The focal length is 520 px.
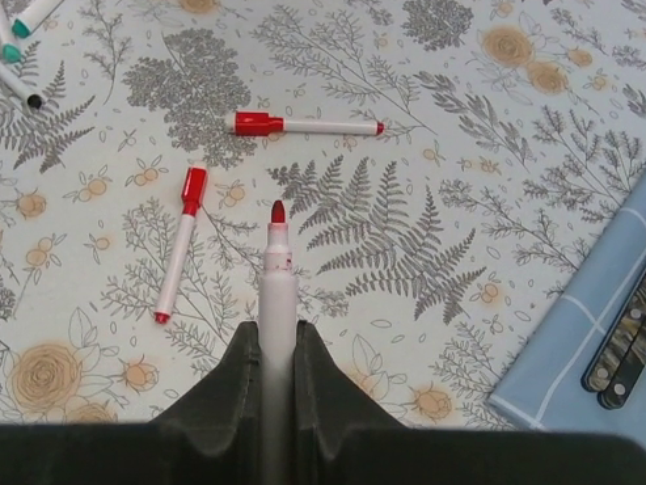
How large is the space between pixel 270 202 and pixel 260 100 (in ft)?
0.280

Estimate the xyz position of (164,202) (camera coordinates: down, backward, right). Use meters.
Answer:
(-0.027, -0.338, -0.106)

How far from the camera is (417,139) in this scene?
14.92 inches

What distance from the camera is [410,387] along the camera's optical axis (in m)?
0.304

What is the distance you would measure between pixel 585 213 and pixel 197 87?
289 mm

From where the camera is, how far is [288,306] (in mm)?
119

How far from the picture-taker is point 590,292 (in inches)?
13.06

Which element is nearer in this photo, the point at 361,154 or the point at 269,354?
the point at 269,354

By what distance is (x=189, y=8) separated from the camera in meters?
0.413

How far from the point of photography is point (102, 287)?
31.0 centimetres

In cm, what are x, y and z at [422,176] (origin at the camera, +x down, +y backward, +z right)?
(-4.6, -36.6, 6.9)

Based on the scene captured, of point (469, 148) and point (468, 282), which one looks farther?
point (469, 148)

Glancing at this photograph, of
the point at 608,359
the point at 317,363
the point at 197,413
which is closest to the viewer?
the point at 197,413

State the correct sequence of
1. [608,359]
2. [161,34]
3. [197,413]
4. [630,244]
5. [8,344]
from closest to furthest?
[197,413] < [8,344] < [608,359] < [630,244] < [161,34]

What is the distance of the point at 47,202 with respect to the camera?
12.99 inches

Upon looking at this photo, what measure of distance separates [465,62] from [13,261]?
357 mm

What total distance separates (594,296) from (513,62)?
0.197 m

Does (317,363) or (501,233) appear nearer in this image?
(317,363)

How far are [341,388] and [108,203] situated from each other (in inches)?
11.24

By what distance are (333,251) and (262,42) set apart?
0.183m

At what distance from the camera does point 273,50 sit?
40.2cm

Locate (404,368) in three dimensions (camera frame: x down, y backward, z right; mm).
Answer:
(76, -308, 48)

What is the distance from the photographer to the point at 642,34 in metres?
0.444
